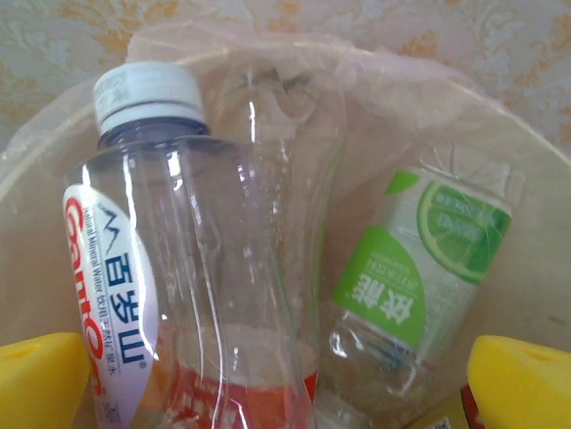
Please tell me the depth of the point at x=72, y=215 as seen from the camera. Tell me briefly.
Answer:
Around 3.7 inches.
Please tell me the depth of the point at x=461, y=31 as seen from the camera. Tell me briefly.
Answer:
Around 7.4 inches.
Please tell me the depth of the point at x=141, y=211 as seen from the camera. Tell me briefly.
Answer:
Around 3.5 inches.
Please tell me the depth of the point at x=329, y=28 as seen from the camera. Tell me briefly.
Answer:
Around 7.2 inches.
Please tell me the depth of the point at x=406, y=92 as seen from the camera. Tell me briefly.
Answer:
Around 7.4 inches.
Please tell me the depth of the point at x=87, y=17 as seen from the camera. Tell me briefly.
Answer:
Around 6.7 inches.
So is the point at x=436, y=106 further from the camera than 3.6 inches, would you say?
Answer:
yep
